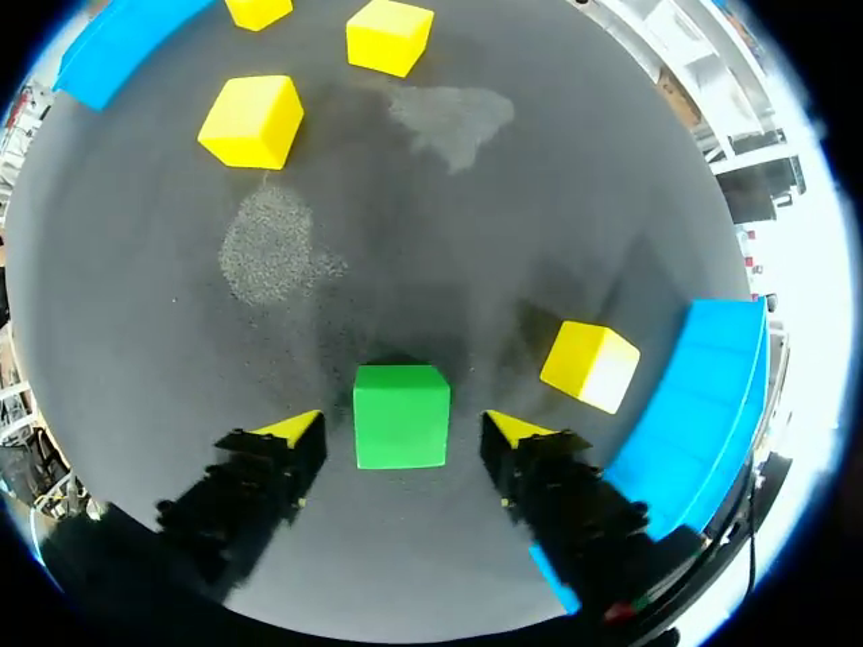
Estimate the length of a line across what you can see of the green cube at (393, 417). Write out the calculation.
Real span: about 2.8 cm
Edges: (353, 417), (449, 417)
Span in the image = 449 - 353 = 96 px
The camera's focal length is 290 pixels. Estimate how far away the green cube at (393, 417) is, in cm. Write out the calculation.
Depth = focal length * real span / span in the image = 290 * 2.8 / 96 = 8.5 cm
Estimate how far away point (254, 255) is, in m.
0.100
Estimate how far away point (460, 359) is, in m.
0.112
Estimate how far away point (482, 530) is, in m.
0.122
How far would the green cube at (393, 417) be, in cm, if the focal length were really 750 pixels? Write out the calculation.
Depth = focal length * real span / span in the image = 750 * 2.8 / 96 = 21.9 cm
